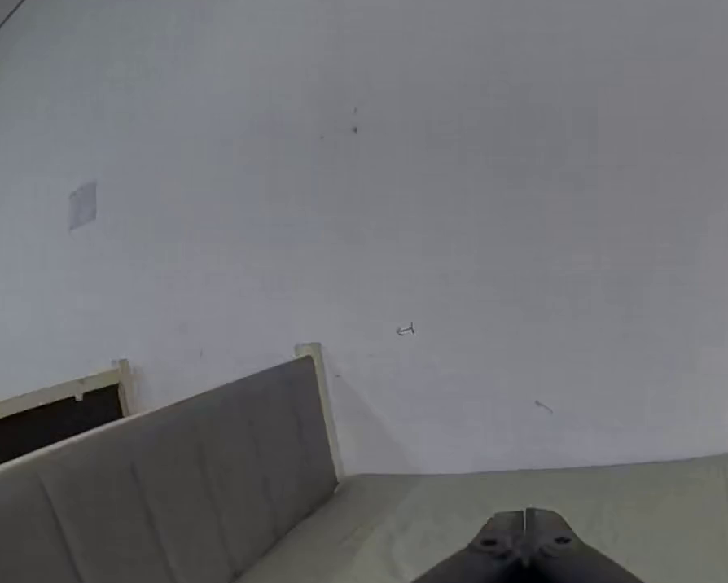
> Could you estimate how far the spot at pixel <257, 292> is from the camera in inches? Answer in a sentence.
The spot at pixel <257, 292> sits 54.1 in from the camera.
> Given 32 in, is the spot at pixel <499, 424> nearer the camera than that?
no
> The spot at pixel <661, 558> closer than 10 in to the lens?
no
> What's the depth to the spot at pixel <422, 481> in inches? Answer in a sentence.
By my estimate, the spot at pixel <422, 481> is 44.2 in from the camera.
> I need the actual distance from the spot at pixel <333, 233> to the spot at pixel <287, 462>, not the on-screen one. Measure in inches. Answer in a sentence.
The 3D distance between the spot at pixel <333, 233> and the spot at pixel <287, 462> comes to 23.2 in.
